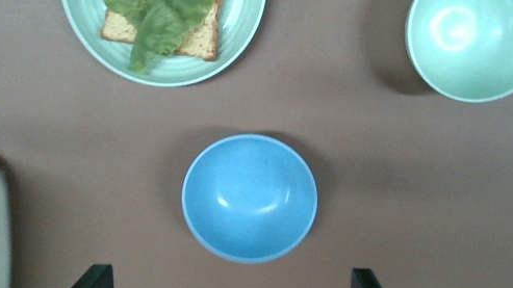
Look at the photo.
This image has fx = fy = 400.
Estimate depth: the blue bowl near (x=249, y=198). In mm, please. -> 451 mm
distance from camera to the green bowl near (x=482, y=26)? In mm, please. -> 401 mm
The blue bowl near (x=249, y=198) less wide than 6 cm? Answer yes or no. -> no
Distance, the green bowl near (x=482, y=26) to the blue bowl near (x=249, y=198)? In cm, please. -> 30 cm
